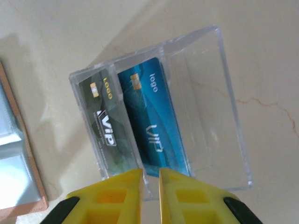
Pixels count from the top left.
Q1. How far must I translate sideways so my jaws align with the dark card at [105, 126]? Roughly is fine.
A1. Left: 4 centimeters.

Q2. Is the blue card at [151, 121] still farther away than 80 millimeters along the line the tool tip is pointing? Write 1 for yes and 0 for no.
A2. 0

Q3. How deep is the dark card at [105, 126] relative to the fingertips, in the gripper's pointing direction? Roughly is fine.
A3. Roughly 6 centimeters.

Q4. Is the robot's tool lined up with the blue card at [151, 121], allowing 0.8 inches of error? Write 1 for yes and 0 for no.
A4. 1

